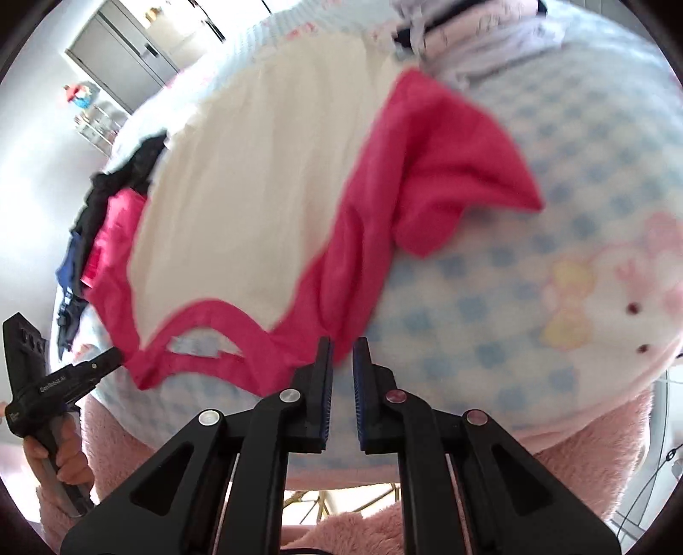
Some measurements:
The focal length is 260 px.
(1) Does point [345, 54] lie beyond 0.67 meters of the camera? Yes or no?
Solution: no
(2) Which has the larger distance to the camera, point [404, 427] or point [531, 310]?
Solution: point [531, 310]
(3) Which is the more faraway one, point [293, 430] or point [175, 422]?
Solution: point [175, 422]
